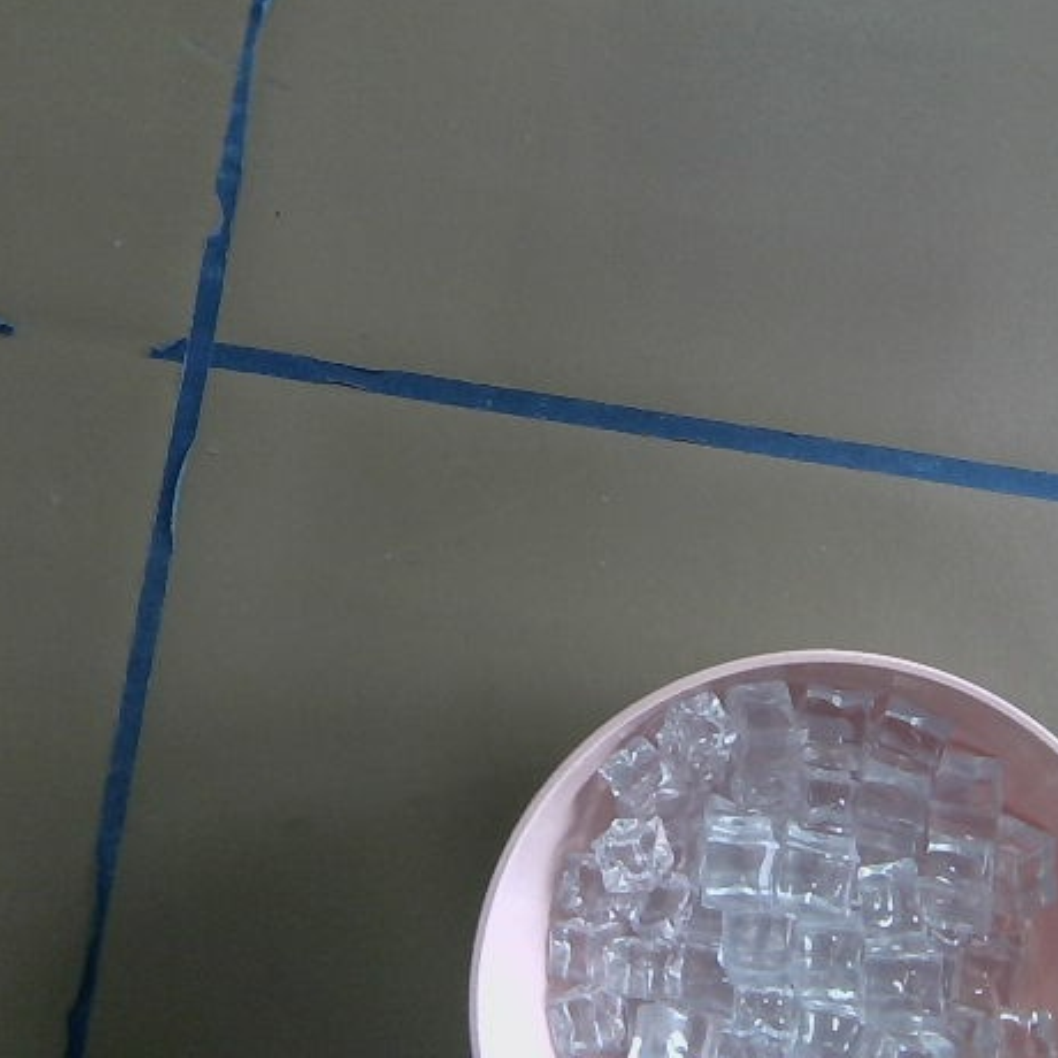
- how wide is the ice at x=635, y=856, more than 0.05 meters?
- no
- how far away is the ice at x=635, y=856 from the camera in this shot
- Roughly 34.6 centimeters from the viewpoint.
